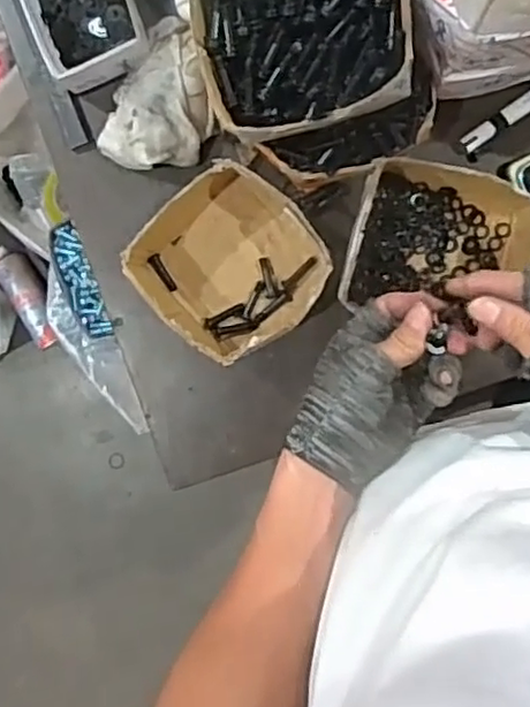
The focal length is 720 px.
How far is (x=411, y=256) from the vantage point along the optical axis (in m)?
0.656

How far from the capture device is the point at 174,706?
0.419 m

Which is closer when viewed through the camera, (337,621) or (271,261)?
(337,621)

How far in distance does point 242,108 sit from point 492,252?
273 millimetres

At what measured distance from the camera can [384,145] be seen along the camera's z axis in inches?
23.00

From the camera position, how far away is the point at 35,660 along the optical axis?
1486mm

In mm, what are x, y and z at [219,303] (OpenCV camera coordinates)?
(-43, -49, 683)

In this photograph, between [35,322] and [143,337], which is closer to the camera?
[143,337]

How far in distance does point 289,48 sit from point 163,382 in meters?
0.336

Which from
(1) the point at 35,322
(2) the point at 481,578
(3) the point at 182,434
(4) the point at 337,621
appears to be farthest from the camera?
(1) the point at 35,322

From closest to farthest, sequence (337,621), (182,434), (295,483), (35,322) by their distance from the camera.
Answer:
(337,621) < (295,483) < (182,434) < (35,322)

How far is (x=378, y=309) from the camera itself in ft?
1.656

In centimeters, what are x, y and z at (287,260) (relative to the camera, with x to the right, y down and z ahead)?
(2.1, -8.8, 67.0)

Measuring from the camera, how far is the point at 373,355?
476mm

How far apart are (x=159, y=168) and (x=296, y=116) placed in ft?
0.636

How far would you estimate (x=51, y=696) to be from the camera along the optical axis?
4.775 feet

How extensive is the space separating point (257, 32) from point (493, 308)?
25.7 cm

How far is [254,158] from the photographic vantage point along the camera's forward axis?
2.156 ft

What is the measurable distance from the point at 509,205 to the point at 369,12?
0.240 m

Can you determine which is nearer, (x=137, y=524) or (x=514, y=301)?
(x=514, y=301)

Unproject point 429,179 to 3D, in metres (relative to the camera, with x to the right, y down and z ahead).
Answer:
(0.147, -0.157, 0.642)

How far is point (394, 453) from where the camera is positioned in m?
0.497

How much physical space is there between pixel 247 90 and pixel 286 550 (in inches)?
12.45
